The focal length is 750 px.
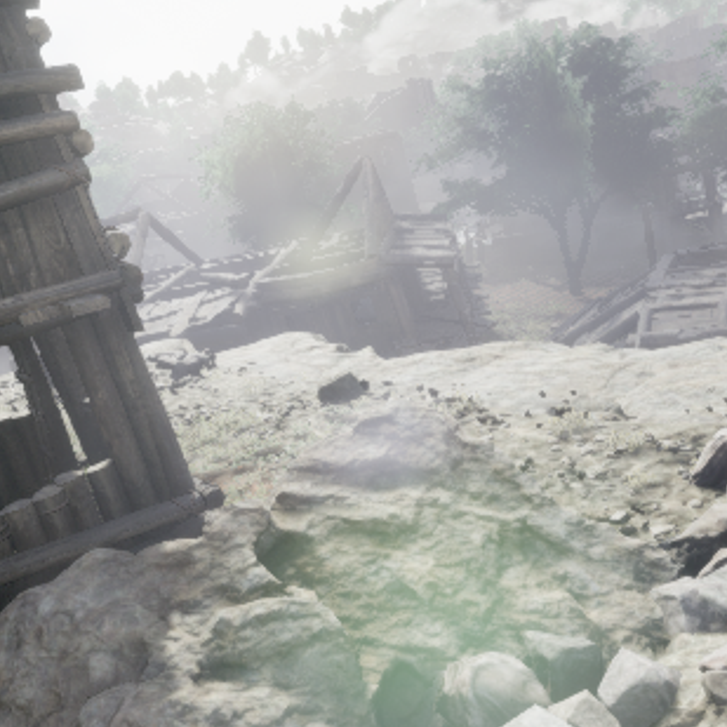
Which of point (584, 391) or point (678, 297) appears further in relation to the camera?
point (678, 297)

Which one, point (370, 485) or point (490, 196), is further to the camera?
point (490, 196)

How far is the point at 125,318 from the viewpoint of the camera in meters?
7.45

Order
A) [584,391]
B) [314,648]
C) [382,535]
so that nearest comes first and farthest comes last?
1. [314,648]
2. [382,535]
3. [584,391]

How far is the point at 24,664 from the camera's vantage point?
563 cm

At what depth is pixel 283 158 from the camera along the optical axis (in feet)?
135

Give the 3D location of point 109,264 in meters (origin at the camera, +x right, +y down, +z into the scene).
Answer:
(-2.45, -0.97, 7.17)

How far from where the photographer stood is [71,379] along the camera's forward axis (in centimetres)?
1009

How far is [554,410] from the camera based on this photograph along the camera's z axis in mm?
9664

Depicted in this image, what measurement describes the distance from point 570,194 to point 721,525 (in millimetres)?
31569

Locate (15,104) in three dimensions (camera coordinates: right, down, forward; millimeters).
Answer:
(-3162, -2358, 6666)

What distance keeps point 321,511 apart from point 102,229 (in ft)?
11.3

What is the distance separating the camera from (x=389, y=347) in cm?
2590

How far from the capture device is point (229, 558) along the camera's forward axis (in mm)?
5720

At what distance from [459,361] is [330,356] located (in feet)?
9.57

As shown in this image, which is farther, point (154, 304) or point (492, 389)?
point (154, 304)

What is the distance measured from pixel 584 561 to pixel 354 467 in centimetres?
191

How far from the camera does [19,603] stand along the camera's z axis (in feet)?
19.7

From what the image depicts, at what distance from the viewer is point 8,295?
22.2ft

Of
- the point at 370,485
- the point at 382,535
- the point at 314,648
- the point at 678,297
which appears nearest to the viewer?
the point at 314,648

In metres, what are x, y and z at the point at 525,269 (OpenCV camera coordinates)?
(9.48, -5.62, 44.21)

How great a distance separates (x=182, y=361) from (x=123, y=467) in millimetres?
7060

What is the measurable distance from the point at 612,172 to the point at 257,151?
1876 centimetres
